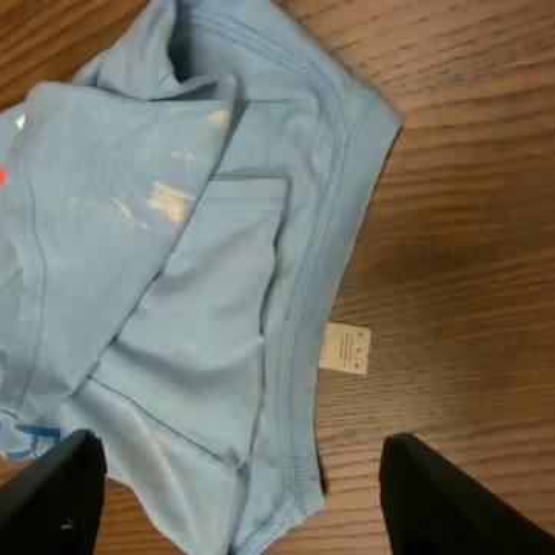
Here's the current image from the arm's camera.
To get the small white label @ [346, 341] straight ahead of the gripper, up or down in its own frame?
down
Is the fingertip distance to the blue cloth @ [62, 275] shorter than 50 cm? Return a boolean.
true
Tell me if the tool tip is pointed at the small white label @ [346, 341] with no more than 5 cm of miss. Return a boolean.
false
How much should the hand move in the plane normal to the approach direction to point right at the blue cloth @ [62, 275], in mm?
left: 101 mm, then down: 45 mm
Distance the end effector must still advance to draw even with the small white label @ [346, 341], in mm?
150 mm
